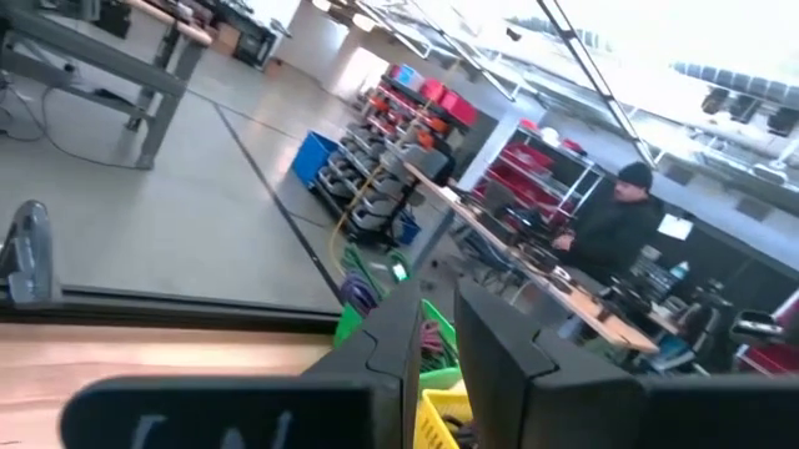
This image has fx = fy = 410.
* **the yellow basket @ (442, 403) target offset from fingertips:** right: 1 inch, down: 8 inches and forward: 7 inches
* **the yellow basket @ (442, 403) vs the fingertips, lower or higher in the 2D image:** lower
